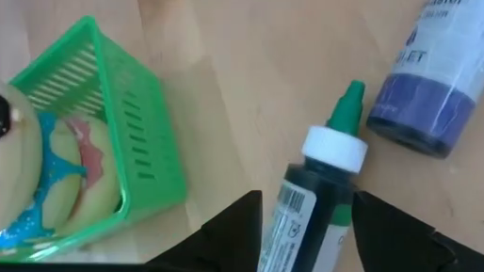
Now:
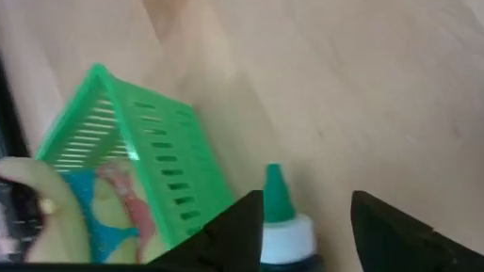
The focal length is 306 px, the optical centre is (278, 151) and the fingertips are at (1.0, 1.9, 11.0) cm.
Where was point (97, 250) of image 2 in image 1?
[45, 173]
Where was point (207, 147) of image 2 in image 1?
[166, 116]
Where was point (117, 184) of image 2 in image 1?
[75, 129]
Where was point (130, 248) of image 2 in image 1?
[75, 184]
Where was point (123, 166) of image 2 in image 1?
[84, 118]
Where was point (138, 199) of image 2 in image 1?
[93, 145]
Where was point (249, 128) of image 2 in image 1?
[204, 103]
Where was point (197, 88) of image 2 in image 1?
[166, 64]
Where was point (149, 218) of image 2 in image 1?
[100, 164]
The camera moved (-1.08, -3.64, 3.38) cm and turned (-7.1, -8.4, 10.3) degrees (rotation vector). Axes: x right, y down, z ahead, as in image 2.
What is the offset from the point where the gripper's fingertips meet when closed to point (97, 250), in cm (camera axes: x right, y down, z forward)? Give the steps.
Same point in image 1: (45, 173)
Lens distortion: small
With the camera's turn undone = (45, 173) rotated by (7.1, 8.4, -10.3) degrees = (114, 168)
Parallax in y = 168 - 250 = -82 px
Pixels from centre = 168 - 151 = 17 px
Depth = (focal length * move down - pixels from centre * move ahead) / parallax = (306 * (-3.64) - 17 * 3.38) / (-82) = (-1113.84 - 57.46) / (-82) = -1171.3 / (-82) = 14.3 cm
Right of the camera ≈ -8.6 cm
Down from the camera ≈ 4.7 cm
Offset = (right, down, depth) - fingertips = (-8.6, 4.7, 14.3) - (1.0, 1.9, 11.0) = (-9.6, 2.8, 3.3) cm
Between the fingers? no
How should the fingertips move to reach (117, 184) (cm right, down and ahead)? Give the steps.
Same point in image 1: (75, 129)
Lens distortion: small
With the camera's turn undone = (75, 129) rotated by (7.1, 8.4, -10.3) degrees = (129, 124)
Parallax in y = 124 - 184 = -60 px
Pixels from centre = 124 - 151 = -27 px
Depth = (focal length * move down - pixels from centre * move ahead) / parallax = (306 * (-3.64) - (-27) * 3.38) / (-60) = (-1113.84 - (-91.26)) / (-60) = -1022.58 / (-60) = 17.0 cm
Right of the camera = (x - centre x) * depth / focal length = (117 - 278) * 17.0 / 306 = -8.9 cm
Down from the camera = (y - centre y) * depth / focal length = (184 - 151) * 17.0 / 306 = 1.8 cm
Offset = (right, down, depth) - fingertips = (-8.9, 1.8, 17.0) - (1.0, 1.9, 11.0) = (-9.9, -0.1, 6.0) cm
Between the fingers? no
